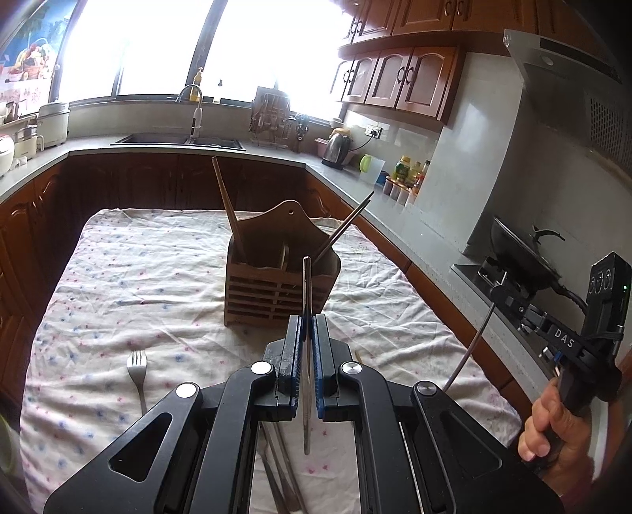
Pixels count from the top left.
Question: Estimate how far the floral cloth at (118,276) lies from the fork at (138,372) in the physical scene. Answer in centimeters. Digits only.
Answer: 20.6

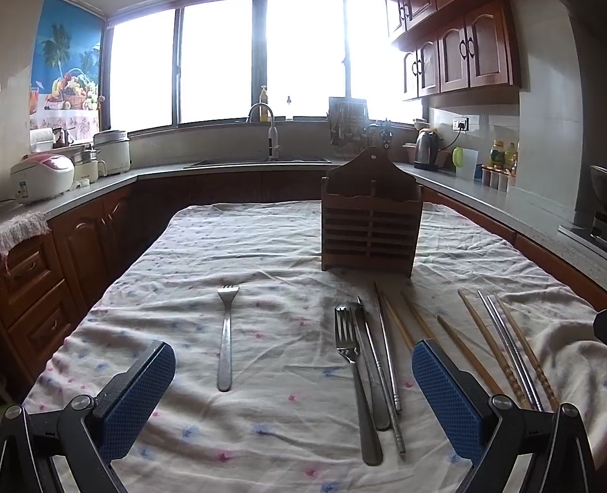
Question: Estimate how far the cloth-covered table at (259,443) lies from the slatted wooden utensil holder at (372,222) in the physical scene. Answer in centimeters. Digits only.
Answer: 31.8

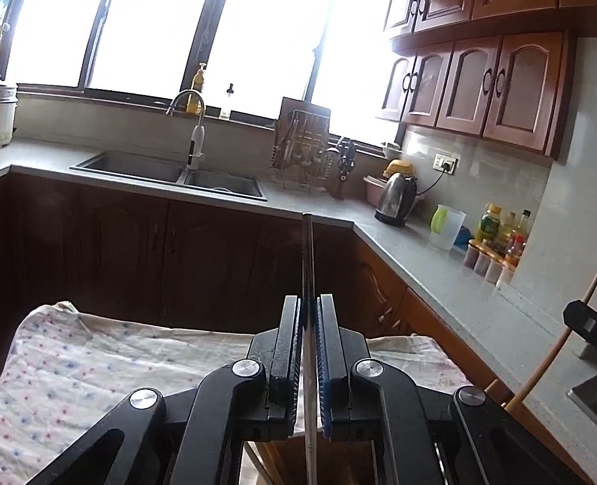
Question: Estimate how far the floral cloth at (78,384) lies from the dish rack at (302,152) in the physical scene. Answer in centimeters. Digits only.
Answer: 139.6

